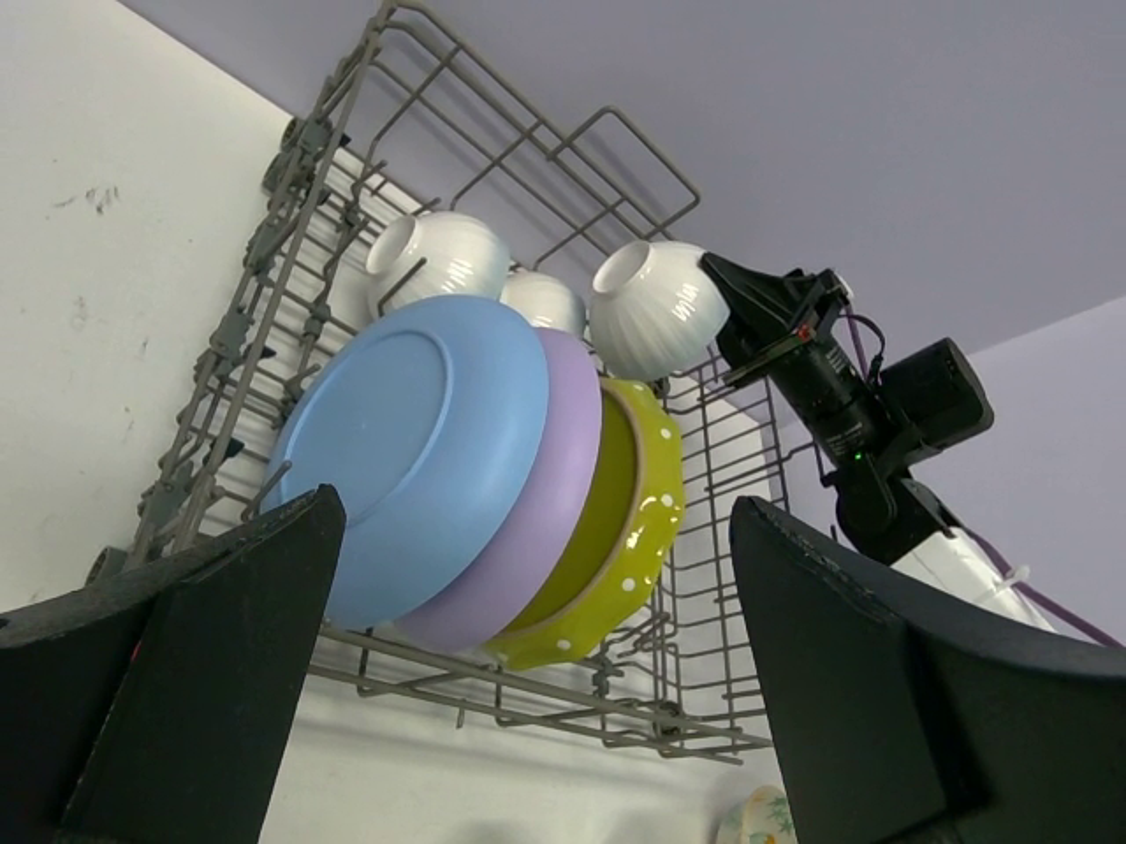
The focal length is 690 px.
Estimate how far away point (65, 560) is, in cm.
36.0
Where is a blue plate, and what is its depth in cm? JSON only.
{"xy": [424, 417], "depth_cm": 33.3}
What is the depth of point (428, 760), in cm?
46.9
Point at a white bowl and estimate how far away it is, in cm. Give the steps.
Location: (658, 312)
Endpoints: (626, 247), (679, 369)
Span in pixels = sqrt((679 - 626)^2 + (369 - 247)^2) = 133 px
Actual span: about 10.2 cm
Distance from the camera = focal length * actual span / span in pixels = 690 * 10.2 / 133 = 52.9 cm
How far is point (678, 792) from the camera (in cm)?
63.7
